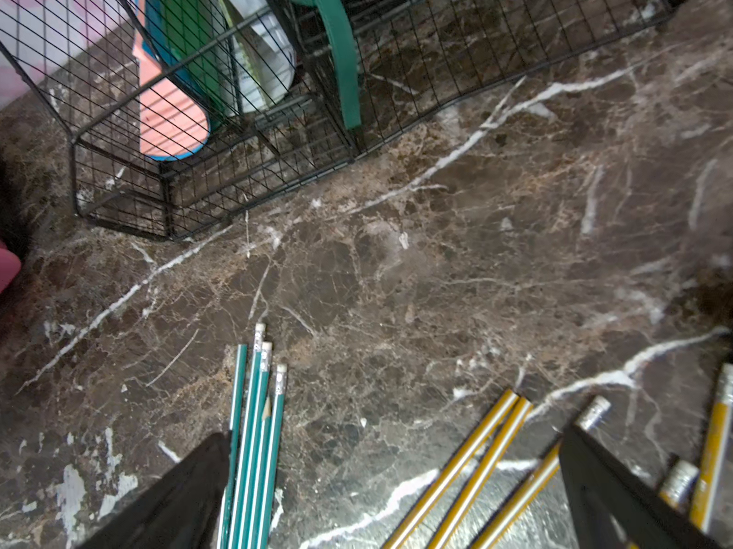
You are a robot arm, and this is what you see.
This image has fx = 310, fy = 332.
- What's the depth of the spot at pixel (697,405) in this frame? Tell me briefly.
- The spot at pixel (697,405) sits 15.7 cm from the camera.
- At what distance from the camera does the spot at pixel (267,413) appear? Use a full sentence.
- By my estimate, the spot at pixel (267,413) is 22.6 cm from the camera.
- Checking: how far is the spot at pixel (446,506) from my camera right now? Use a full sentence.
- Along the camera's viewing axis, the spot at pixel (446,506) is 18.6 cm out.
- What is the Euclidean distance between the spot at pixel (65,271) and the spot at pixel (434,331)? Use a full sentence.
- Taking depth into account, the spot at pixel (65,271) and the spot at pixel (434,331) are 36.9 cm apart.
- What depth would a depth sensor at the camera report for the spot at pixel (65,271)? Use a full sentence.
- Seen from the camera, the spot at pixel (65,271) lies at a depth of 32.0 cm.
